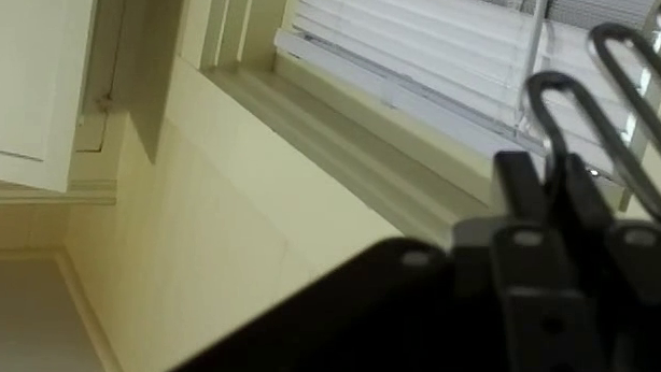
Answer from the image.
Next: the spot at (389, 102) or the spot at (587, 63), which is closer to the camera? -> The spot at (587, 63).
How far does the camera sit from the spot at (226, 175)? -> Around 120.3 cm.
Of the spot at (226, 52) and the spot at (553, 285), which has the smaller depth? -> The spot at (553, 285).
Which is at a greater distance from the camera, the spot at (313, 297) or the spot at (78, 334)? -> The spot at (78, 334).
